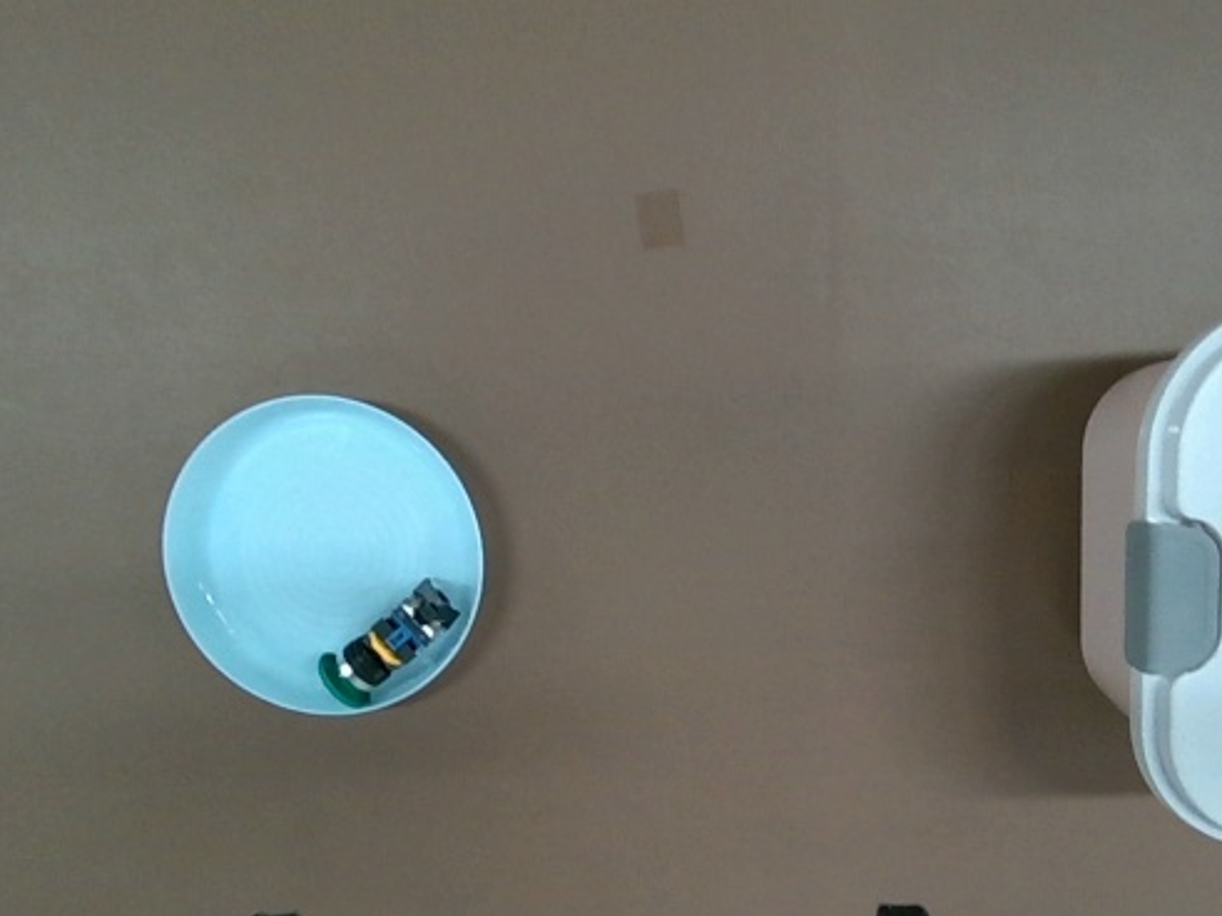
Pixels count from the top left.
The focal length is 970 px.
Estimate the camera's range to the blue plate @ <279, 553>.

563 millimetres.

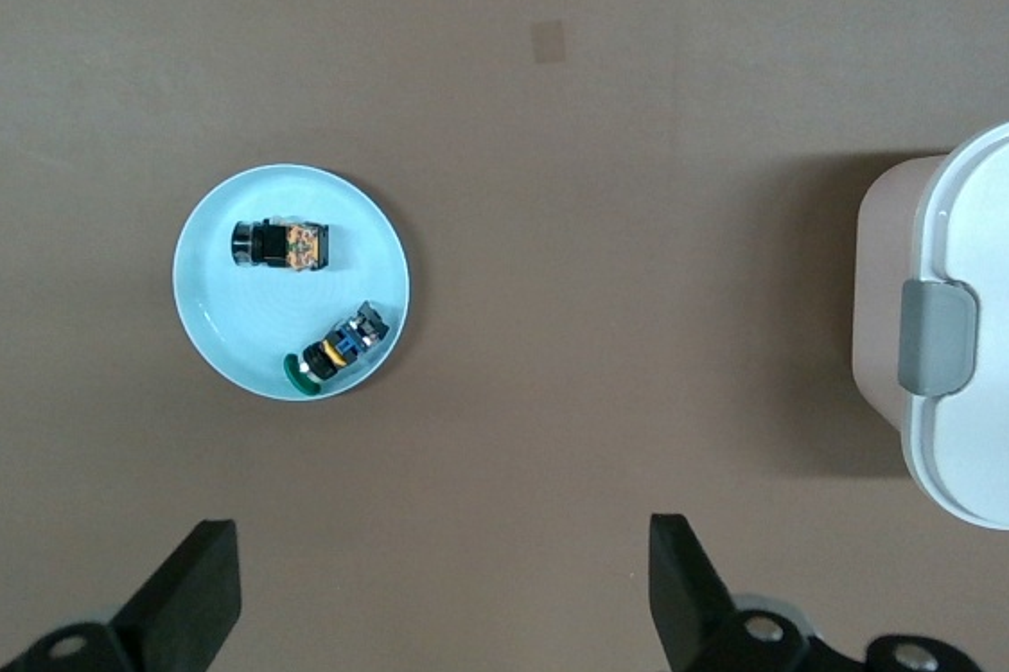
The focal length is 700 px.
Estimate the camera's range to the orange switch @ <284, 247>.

522 millimetres.

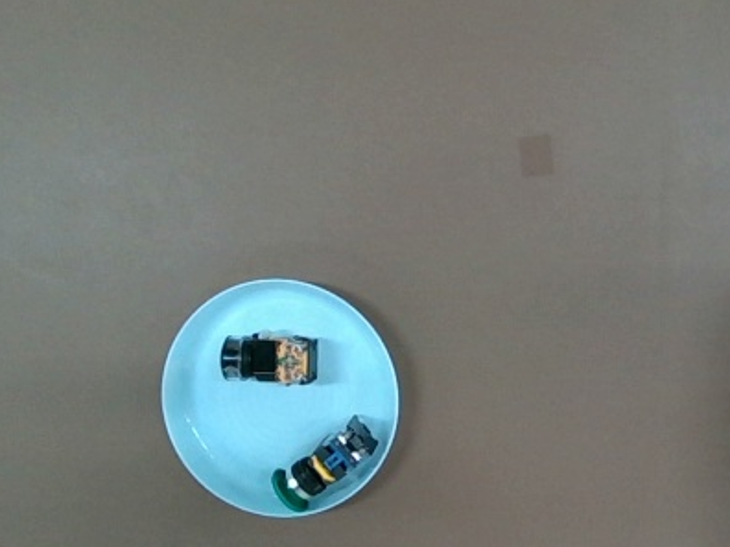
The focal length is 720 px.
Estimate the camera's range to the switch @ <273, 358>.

534 millimetres.

